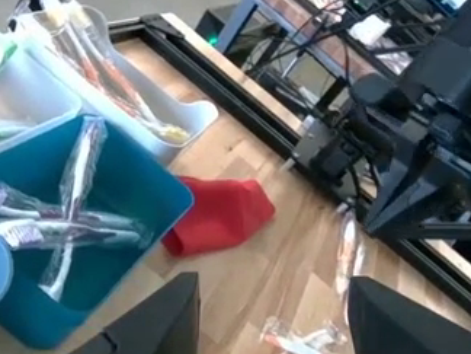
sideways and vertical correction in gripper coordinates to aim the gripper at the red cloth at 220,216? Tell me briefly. Move 2.2cm to the left and 11.7cm down.
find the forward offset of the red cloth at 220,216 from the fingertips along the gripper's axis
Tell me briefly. Close to 38.9cm.
